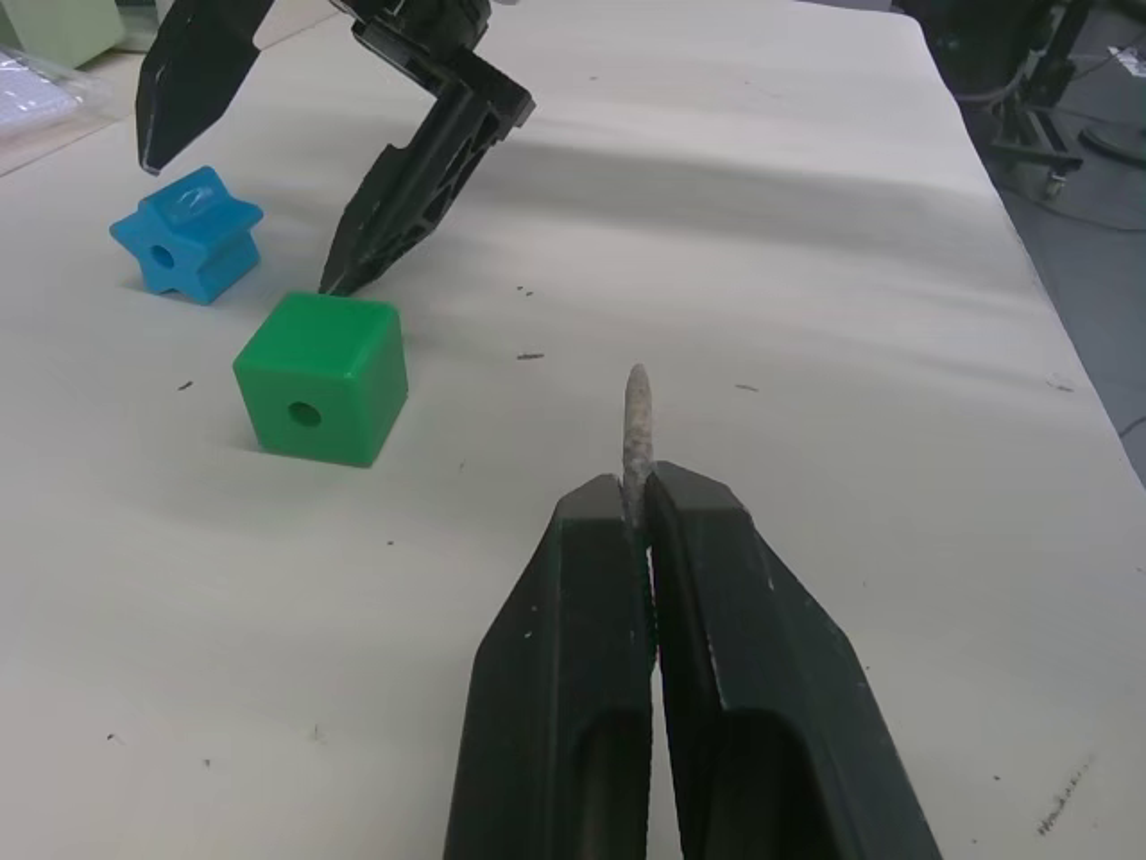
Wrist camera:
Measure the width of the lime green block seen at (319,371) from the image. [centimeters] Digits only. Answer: 4.3
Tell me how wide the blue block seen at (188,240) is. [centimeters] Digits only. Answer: 3.6
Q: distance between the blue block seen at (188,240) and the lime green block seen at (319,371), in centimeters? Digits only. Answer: 8.6
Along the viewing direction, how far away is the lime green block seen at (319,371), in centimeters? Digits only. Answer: 15.3
